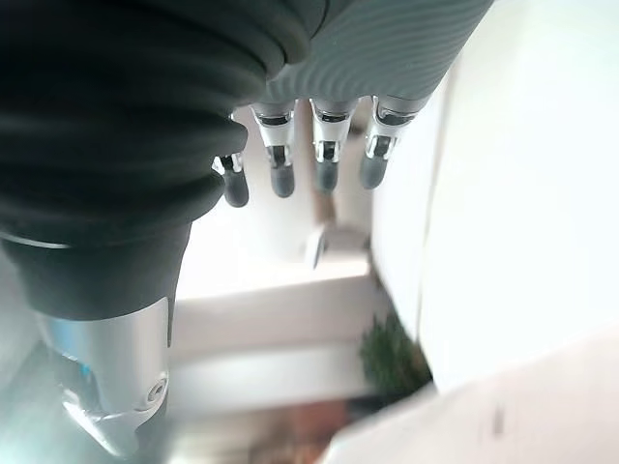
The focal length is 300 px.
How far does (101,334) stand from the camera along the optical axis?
7.2 cm

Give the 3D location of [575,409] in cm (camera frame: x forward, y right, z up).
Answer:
(13.9, 12.9, -7.5)

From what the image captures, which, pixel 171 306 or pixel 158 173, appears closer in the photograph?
pixel 158 173

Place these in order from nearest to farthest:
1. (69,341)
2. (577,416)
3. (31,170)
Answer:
(31,170), (69,341), (577,416)

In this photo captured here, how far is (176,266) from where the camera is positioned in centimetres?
7.5

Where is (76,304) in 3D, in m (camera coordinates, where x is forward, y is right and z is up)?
(0.066, -0.047, -0.013)

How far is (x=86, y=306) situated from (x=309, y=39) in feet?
0.246

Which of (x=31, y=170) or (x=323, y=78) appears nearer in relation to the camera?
(x=31, y=170)

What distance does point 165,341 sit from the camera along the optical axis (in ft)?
0.285

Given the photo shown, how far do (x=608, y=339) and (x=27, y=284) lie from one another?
0.239 meters

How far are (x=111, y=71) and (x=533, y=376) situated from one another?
21.0cm

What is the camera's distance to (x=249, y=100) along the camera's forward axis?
64 millimetres

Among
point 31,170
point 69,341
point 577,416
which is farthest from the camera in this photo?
point 577,416

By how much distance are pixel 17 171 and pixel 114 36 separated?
0.087 ft

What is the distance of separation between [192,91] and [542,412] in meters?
0.193

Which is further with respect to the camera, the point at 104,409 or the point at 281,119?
the point at 281,119

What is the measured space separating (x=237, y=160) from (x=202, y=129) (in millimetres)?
99

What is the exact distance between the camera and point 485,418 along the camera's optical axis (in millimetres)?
153

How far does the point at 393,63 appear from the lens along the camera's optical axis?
0.085 m

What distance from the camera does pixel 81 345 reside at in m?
0.073

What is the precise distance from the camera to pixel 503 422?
148mm

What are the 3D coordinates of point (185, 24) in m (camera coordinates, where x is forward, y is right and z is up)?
(0.047, -0.017, 0.034)

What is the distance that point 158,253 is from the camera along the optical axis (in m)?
0.068
